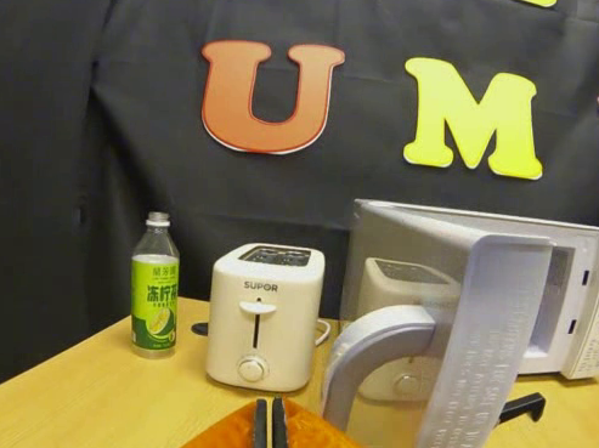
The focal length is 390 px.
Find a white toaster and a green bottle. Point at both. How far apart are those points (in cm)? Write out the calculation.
White toaster: at (266, 277), depth: about 38.3 cm
Green bottle: at (153, 310), depth: about 45.2 cm
Offset across the image: about 15.3 cm
Depth offset = 45.2 - 38.3 = 6.9 cm
Distance = sqrt(offset across the image^2 + depth offset^2) = sqrt(15.3^2 + 6.9^2) = 16.8 cm
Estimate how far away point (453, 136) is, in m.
0.742
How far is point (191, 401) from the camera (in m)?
0.366
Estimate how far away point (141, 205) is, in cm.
82.4
